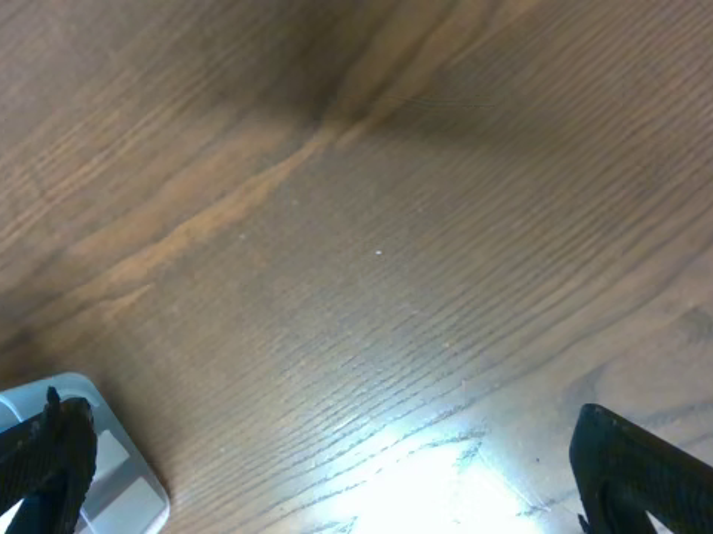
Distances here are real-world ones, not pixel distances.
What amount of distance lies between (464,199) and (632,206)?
8.7 centimetres

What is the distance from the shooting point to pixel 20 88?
0.961ft

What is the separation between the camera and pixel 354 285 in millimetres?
277

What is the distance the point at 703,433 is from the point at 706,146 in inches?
5.95

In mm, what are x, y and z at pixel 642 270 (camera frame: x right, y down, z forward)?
(151, 2, 262)

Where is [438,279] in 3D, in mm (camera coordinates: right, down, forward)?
(46, 7, 272)

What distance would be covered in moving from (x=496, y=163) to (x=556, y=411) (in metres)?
0.14

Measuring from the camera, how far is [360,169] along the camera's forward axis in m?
0.27

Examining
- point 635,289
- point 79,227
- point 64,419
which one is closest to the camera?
point 64,419

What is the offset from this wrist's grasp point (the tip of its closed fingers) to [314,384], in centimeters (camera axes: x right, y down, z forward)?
(-2.0, 3.4, 18.6)

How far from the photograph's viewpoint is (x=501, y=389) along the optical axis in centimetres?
27.1

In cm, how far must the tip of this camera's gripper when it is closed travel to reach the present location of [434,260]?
18.8

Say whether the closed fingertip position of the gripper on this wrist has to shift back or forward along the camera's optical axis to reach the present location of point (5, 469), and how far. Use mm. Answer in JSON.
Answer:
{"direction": "back", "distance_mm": 27}

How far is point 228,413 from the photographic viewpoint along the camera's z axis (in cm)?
28.6

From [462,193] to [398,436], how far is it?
142mm

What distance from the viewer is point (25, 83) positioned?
292 millimetres

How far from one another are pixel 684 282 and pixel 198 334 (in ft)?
0.89

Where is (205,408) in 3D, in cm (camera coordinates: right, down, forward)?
(-9.1, 8.6, 28.7)

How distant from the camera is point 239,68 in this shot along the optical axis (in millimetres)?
279

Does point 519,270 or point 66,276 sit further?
point 66,276

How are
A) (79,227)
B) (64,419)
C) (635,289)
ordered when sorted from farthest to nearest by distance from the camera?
(79,227) → (635,289) → (64,419)

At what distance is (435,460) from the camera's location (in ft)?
0.90

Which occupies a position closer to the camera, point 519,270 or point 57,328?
point 519,270

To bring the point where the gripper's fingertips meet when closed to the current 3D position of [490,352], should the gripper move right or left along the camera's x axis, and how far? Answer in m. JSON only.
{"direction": "right", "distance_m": 0.079}

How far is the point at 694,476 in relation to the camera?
6.8cm

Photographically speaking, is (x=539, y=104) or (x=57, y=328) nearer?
(x=539, y=104)
